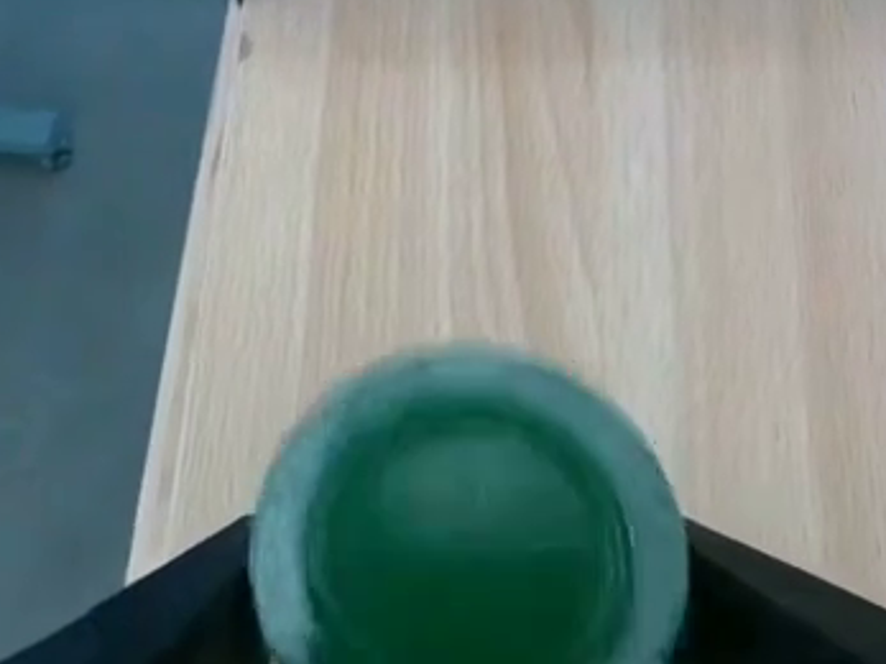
If a sheet were pulled sideways across the picture so it covered the green jar before the lid, which side would it come from, left or right?
(A) right
(B) left
-> (A)
Slicing the image top to bottom at a point between the lid and the green jar, would the lid be in the right or left half?
(A) left
(B) right
-> (A)
